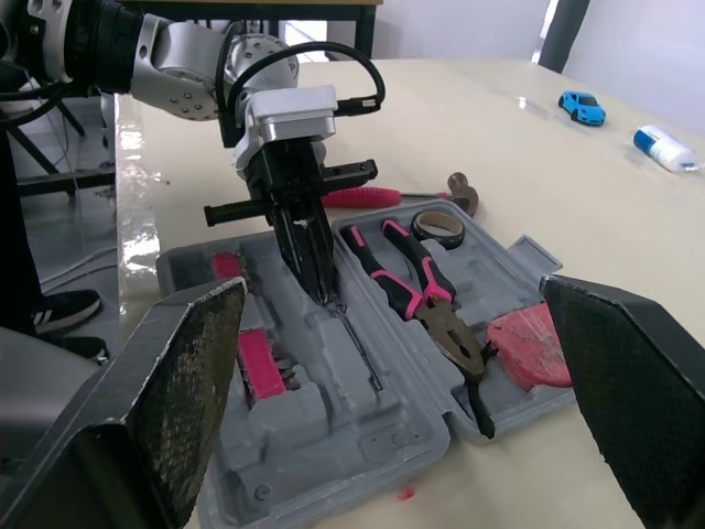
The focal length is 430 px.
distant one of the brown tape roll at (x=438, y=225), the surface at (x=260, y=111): brown tape roll at (x=438, y=225)
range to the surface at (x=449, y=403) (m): 0.225
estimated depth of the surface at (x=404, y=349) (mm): 252
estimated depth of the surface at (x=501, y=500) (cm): 20.4
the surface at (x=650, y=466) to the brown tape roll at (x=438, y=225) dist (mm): 312
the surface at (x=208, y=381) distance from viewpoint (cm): 7.8
